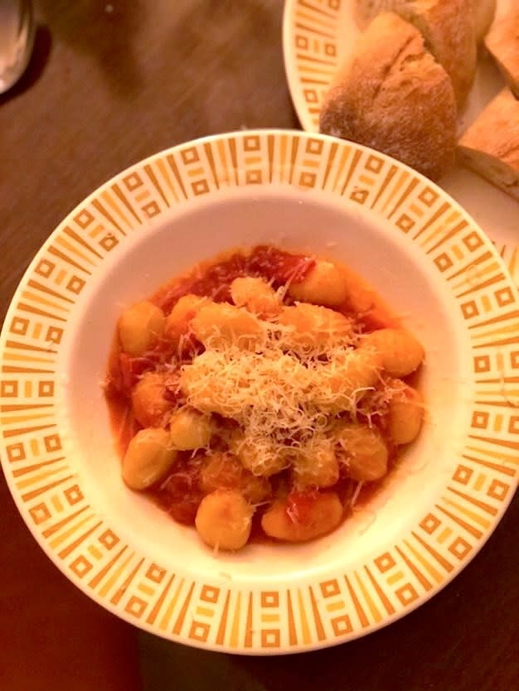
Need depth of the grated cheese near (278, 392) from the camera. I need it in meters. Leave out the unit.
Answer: 0.474
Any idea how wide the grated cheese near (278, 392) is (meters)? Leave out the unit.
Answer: 0.080
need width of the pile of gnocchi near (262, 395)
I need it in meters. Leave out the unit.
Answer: 0.136
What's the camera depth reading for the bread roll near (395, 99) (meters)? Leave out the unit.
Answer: 0.532
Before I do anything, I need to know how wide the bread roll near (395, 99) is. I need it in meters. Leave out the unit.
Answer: 0.063
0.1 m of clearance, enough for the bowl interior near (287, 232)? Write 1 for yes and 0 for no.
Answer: 0
